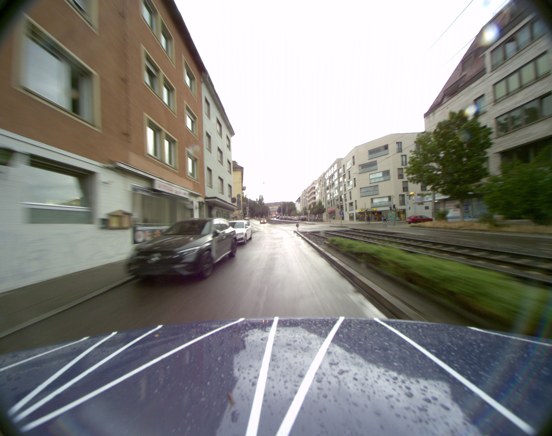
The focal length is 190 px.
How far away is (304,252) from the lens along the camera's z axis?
29.7ft

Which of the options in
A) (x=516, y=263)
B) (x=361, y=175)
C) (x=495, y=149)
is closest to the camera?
(x=516, y=263)

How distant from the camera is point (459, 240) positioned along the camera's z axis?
34.9 ft

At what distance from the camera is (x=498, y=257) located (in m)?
7.33

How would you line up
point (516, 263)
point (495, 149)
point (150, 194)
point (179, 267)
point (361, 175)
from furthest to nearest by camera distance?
point (361, 175)
point (495, 149)
point (150, 194)
point (516, 263)
point (179, 267)

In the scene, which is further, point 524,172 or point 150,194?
point 524,172

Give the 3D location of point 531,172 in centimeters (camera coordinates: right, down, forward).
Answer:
(1483, -275, 1129)

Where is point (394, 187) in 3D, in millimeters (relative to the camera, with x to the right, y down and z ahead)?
(25298, -6959, 41769)

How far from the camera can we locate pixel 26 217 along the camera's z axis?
468cm

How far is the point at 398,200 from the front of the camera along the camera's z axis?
41.6 m

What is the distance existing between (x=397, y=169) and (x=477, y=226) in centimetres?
3047

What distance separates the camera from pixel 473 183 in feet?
58.8

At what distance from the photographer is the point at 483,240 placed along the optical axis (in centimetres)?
1111

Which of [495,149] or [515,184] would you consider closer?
[515,184]

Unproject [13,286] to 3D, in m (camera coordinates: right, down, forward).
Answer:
(-5.81, 1.47, 4.27)

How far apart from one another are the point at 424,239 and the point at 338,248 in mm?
7924

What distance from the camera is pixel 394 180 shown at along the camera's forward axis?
41685 mm

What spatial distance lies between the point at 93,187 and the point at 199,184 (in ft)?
28.1

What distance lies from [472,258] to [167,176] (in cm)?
1389

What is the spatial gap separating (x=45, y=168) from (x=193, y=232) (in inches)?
159

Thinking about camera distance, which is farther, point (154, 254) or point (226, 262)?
point (226, 262)

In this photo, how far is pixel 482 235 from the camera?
14.7 m

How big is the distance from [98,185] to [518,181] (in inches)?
858
